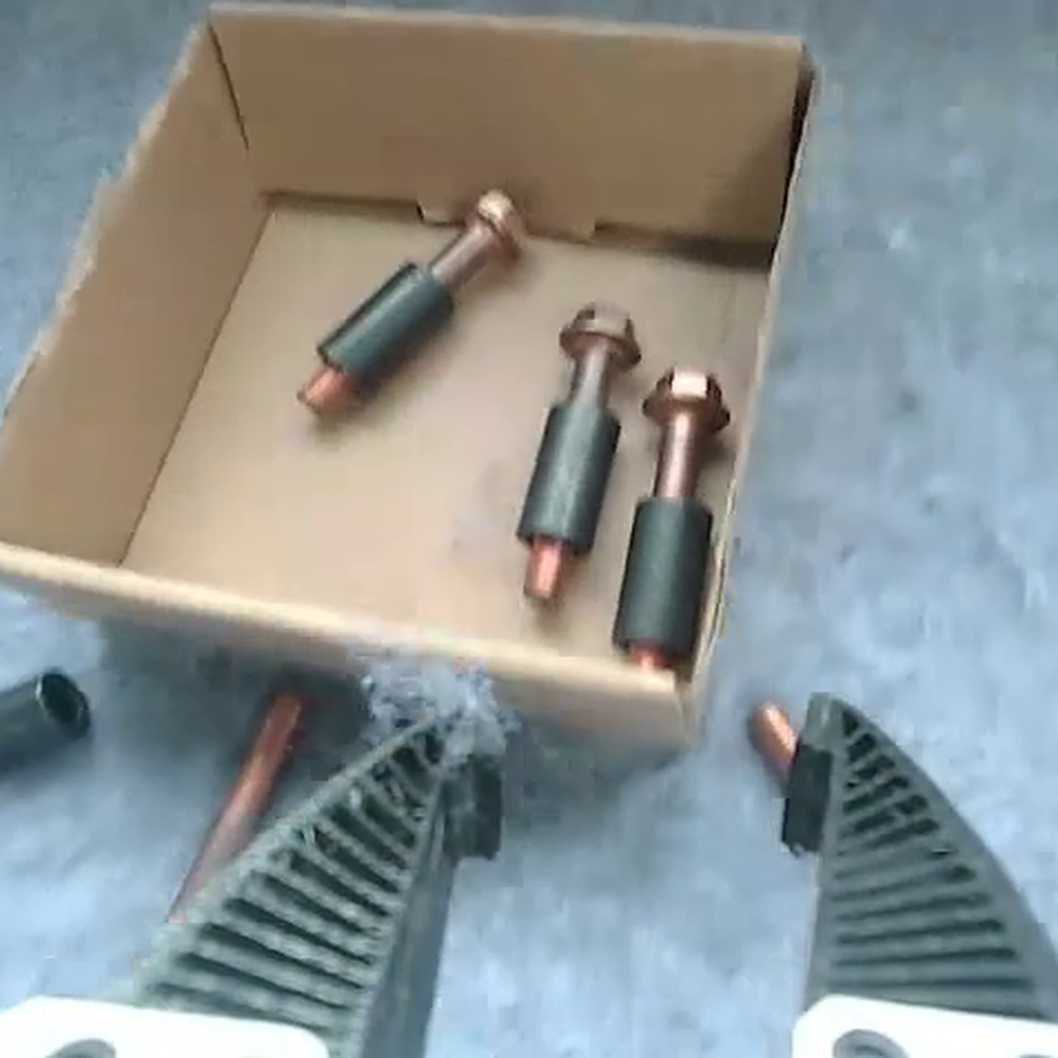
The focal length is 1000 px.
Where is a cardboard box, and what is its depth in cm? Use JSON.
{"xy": [156, 486], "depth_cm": 25.9}
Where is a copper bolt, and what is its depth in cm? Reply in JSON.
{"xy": [245, 804], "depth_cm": 22.1}
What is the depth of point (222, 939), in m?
0.09
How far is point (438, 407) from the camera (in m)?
0.26
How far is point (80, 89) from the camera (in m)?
0.32
